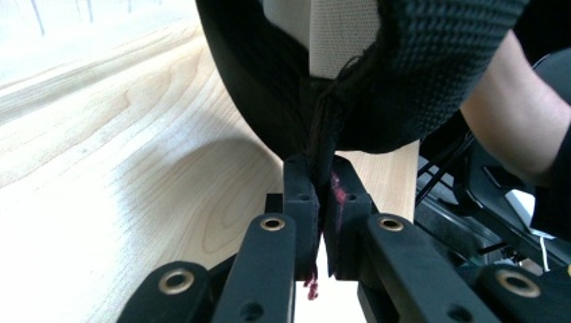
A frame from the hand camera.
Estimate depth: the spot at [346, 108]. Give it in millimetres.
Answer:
about 82 millimetres
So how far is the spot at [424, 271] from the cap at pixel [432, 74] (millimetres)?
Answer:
about 48 millimetres
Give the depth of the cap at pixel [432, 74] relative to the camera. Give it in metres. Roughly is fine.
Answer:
about 0.07 metres
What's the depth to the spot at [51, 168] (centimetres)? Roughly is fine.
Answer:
about 20 centimetres
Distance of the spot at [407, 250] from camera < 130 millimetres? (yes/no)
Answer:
yes
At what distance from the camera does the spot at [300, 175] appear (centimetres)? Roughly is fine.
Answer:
about 9 centimetres
